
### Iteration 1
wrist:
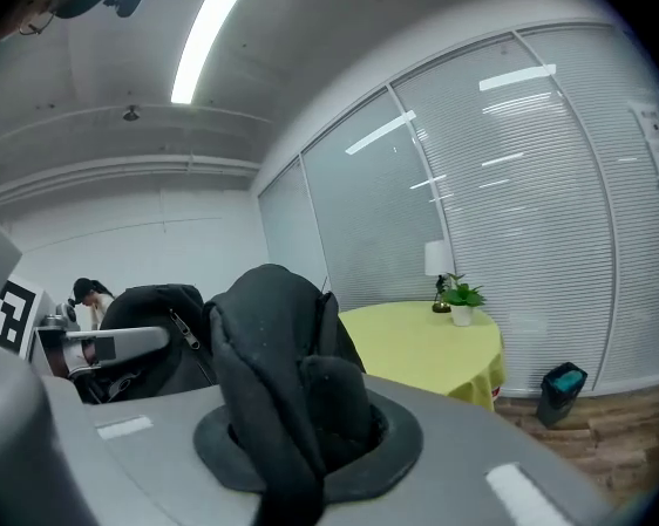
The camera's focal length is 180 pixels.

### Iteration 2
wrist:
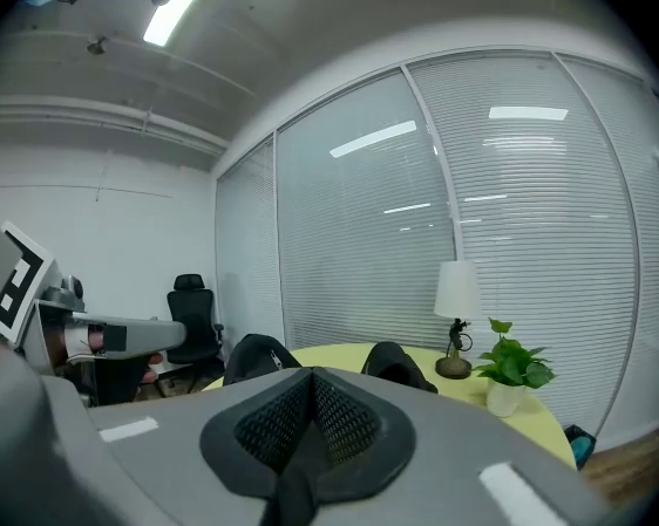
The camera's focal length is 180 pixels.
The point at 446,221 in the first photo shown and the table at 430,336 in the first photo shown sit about 0.78 m from each other.
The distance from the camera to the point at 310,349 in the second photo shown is 0.84 m.
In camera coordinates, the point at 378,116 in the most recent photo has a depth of 0.93 m.
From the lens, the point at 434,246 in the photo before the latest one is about 0.90 m away.
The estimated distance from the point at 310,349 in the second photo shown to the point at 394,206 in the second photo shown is 0.86 m.
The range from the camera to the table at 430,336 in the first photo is 0.67 m.
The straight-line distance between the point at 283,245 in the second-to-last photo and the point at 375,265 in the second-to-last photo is 1.34 m.
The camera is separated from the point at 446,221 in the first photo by 1.06 m.
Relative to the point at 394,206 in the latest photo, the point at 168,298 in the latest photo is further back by 0.57 m.
